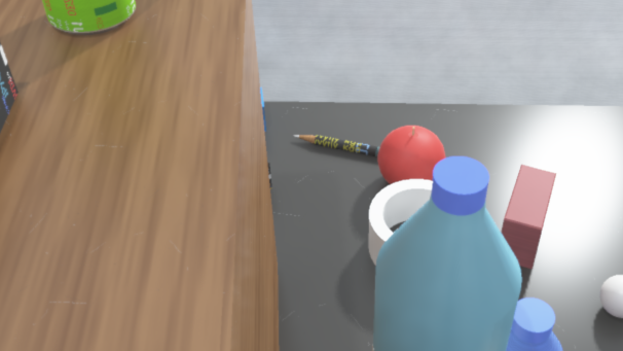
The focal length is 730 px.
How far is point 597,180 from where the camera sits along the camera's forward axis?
2.701 ft

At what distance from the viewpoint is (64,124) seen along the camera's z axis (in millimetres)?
387

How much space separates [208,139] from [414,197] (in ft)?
1.397

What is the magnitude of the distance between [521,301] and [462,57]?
0.600 metres

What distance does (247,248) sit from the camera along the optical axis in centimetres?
38.4

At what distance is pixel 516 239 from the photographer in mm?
713

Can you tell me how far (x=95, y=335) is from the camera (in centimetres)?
29.0

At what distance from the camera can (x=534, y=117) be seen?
91.1 cm

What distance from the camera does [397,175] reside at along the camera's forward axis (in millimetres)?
784

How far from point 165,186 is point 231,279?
0.067m

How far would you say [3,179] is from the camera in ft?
1.171

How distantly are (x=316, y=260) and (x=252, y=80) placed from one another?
0.979 feet

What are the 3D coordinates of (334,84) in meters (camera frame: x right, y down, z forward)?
(0.035, -0.138, 1.110)

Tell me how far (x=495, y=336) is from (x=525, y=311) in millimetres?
109

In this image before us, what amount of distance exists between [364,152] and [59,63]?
19.07 inches

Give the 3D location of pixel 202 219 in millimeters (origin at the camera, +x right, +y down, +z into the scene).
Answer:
(-49, 20, 333)

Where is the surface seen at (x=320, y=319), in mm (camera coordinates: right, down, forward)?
(9, 136, 700)

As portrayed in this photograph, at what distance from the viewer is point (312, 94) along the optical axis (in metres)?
1.125
